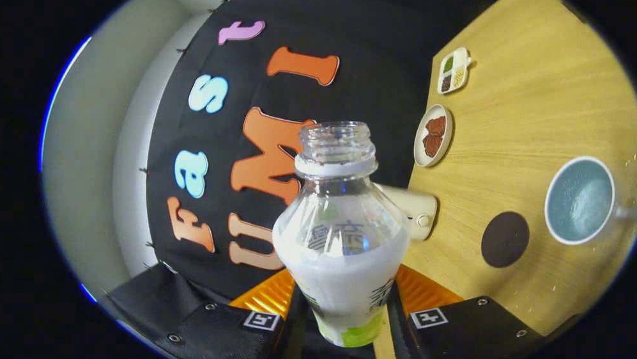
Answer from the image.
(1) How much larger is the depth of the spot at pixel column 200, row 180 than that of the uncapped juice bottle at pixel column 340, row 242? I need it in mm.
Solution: 733 millimeters
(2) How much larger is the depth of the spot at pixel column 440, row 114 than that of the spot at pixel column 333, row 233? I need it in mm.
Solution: 399 millimeters
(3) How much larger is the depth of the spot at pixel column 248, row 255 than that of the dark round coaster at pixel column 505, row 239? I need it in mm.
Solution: 614 millimeters
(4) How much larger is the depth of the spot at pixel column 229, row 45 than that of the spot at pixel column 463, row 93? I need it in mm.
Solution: 348 millimeters
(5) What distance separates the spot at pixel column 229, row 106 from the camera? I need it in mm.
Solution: 752 millimeters
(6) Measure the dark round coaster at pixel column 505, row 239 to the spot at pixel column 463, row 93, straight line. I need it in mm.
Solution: 395 millimeters
